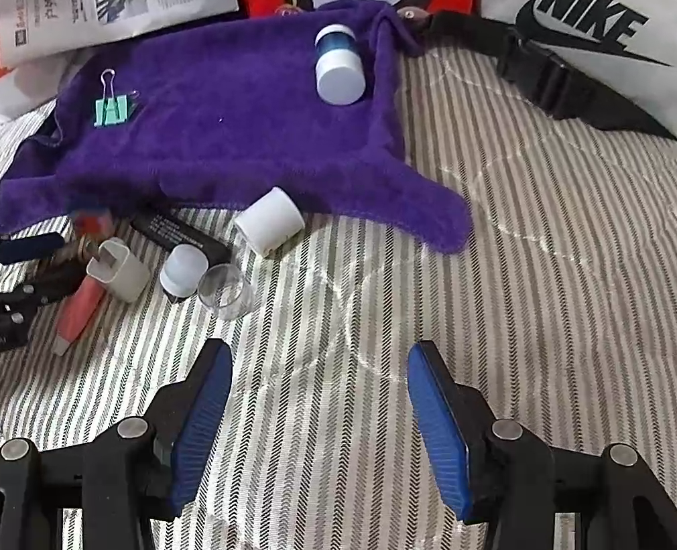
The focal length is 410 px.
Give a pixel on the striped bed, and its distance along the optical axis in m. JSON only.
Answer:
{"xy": [613, 325], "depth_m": 0.189}

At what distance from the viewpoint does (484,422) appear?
0.276ft

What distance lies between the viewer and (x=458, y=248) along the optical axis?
0.708 ft

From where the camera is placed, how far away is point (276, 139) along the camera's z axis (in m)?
0.282

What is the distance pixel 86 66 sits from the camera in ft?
1.151

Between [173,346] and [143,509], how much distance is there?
0.165 meters

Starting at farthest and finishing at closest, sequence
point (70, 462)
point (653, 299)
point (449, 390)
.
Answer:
point (653, 299) > point (449, 390) > point (70, 462)

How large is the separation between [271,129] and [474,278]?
180mm

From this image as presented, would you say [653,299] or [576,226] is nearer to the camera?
[653,299]

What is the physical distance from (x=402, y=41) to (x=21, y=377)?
0.398 meters

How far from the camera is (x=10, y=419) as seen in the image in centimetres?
19.6

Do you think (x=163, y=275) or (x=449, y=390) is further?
(x=163, y=275)

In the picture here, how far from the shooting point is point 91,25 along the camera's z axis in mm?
314

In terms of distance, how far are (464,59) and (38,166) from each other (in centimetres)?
40.3

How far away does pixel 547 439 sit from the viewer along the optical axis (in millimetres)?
166

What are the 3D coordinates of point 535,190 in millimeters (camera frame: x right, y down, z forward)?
(125, -51, 237)

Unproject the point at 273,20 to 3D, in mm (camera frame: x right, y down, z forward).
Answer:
(-59, -237, 330)

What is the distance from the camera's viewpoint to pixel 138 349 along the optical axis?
0.216 meters
